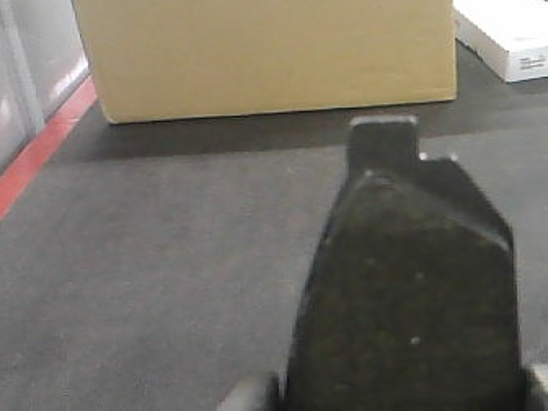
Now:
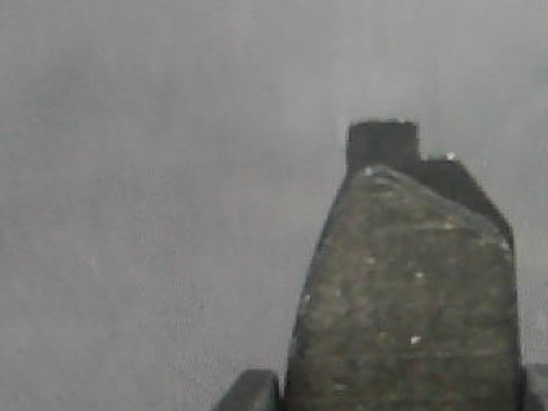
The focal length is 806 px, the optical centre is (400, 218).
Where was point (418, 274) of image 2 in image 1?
moved
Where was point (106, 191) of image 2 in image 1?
out of view
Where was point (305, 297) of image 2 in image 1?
moved
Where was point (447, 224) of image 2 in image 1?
moved
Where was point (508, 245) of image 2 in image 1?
moved
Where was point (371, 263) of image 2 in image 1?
moved
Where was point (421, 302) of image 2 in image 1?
moved
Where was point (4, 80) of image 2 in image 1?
[95, 358]
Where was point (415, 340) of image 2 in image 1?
moved
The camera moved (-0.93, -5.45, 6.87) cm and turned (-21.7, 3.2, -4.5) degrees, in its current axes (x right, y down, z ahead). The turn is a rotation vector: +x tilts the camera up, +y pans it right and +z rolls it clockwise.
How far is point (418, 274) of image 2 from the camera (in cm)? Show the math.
In image 1: it moved, so can't triangulate
Depth by eye ≈ 12.6 cm
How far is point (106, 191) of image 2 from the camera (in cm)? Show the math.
In image 1: out of view, so can't triangulate
Depth by eye ≈ 44.0 cm
